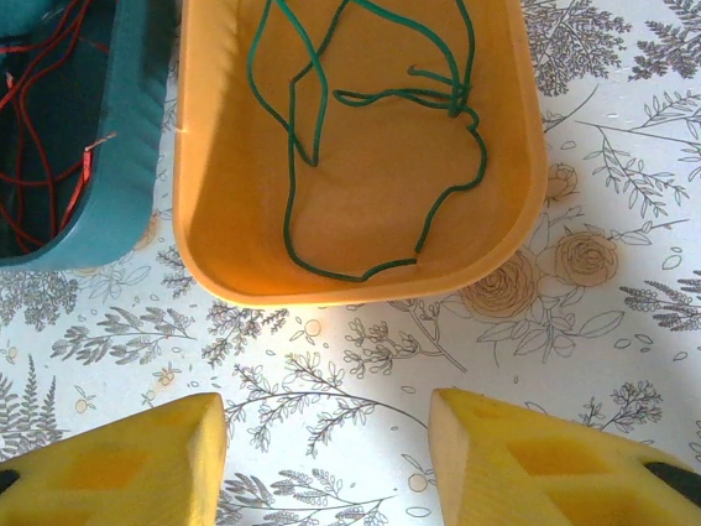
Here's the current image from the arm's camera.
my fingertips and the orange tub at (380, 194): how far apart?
7in
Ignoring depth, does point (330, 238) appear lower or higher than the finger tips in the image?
higher
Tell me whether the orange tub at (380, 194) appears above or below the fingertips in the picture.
above
